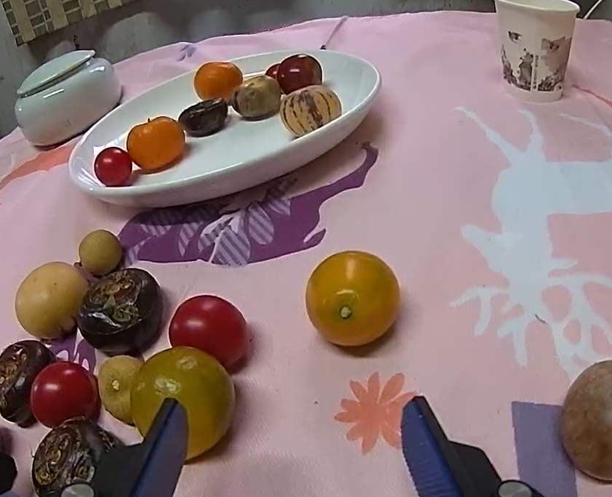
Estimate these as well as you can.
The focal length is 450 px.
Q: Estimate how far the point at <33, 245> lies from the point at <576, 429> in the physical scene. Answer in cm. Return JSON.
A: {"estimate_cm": 34.9}
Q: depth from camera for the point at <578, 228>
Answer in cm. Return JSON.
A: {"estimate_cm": 20.3}
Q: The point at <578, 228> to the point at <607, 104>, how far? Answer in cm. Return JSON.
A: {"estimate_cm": 17.9}
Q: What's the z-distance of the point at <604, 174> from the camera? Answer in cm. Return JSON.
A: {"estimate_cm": 23.0}
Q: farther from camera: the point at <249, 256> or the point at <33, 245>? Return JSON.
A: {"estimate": "point at <33, 245>"}
